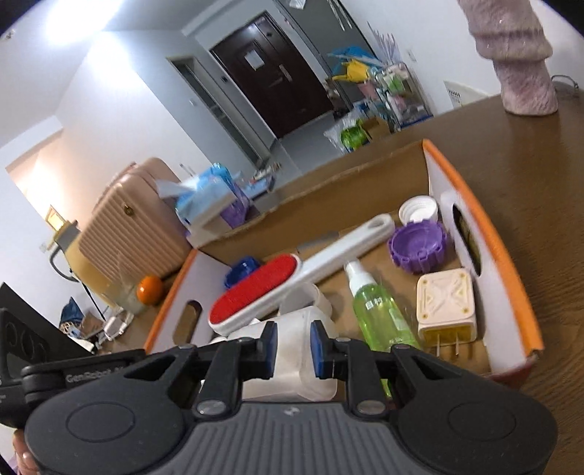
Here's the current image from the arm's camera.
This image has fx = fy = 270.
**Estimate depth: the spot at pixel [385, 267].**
24 cm.

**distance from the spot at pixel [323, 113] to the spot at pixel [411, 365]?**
464 cm.

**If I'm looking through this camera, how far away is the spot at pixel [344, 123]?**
231 cm.

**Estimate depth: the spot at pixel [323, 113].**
395 cm.

